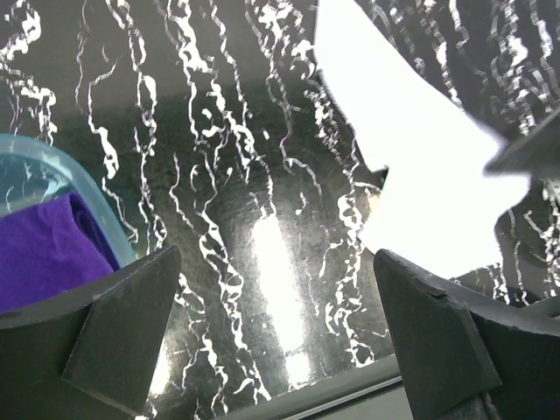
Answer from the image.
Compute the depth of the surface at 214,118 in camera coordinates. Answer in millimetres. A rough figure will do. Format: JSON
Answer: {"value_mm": 378}
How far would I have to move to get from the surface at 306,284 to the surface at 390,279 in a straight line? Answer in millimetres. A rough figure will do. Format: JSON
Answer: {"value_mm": 269}
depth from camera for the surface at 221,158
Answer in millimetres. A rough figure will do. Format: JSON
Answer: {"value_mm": 378}
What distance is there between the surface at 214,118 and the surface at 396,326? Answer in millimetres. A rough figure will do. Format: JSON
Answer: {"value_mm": 316}
